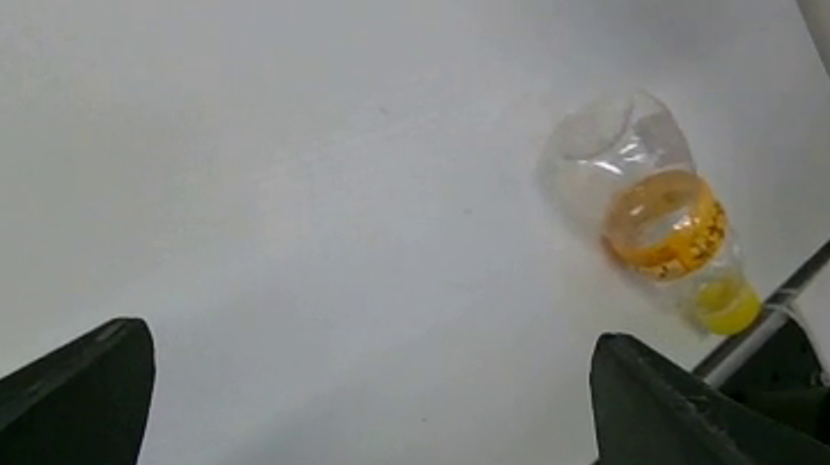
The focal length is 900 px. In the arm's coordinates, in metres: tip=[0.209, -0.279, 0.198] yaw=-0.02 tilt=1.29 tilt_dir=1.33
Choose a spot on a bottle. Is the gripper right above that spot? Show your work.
Bottle: at (620, 175)
Where the gripper would land: (42, 446)
Offset right in the image ≈ 0.273 m
Offset up in the image ≈ 0.161 m
Image right, in the arm's axes = (cos(yaw), sin(yaw)) = (cos(-0.02), sin(-0.02)) = (1.000, -0.020)
Image up, in the arm's axes = (-sin(yaw), cos(yaw)) = (0.020, 1.000)
Move = offset right * image right + offset up * image up = 0.273 * (1.000, -0.020) + 0.161 * (0.020, 1.000) = (0.276, 0.156) m
Goal = tip + move = (0.209, -0.279) + (0.276, 0.156) = (0.485, -0.123) m
Length of the move = sqrt(0.276^2 + 0.156^2) = 0.317 m
Lined up (within 0.02 m)? 0.317 >= 0.02, so no
